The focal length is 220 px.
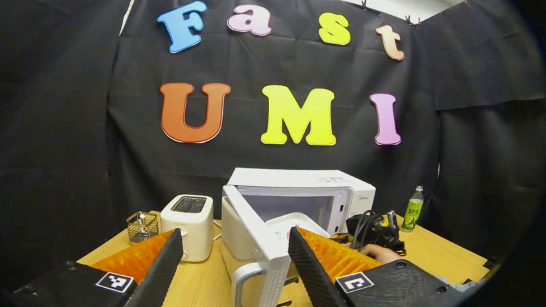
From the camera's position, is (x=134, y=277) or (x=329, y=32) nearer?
(x=134, y=277)

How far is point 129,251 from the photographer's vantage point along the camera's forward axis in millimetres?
92

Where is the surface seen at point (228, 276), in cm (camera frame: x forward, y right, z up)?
(41.8, -9.3, -33.9)

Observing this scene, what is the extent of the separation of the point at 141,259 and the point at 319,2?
135.9cm

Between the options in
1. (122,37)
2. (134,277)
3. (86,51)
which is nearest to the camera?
(134,277)

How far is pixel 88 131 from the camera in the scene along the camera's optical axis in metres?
0.593

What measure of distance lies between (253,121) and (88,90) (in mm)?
723

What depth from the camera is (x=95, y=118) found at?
2.049 feet

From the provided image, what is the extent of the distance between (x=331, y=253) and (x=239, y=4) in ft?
3.962

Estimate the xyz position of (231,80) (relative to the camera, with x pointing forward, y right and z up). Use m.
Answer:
(0.856, -0.177, 0.363)

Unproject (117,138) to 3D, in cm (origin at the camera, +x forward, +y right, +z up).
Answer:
(74.1, -67.6, 6.3)

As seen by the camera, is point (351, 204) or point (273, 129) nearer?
point (351, 204)

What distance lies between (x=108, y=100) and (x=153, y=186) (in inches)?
19.68

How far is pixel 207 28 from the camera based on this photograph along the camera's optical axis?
0.812m

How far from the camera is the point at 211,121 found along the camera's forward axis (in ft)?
2.752

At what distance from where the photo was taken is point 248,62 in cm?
86.8

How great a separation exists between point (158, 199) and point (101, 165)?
0.309 m

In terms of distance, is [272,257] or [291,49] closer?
[272,257]

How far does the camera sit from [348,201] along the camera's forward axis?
52.7 centimetres

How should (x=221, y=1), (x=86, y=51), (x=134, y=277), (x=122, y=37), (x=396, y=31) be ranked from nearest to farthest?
(x=134, y=277) < (x=86, y=51) < (x=122, y=37) < (x=221, y=1) < (x=396, y=31)

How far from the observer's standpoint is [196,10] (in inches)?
31.10

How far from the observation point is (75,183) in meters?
0.534

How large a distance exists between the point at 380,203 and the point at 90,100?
142.2cm
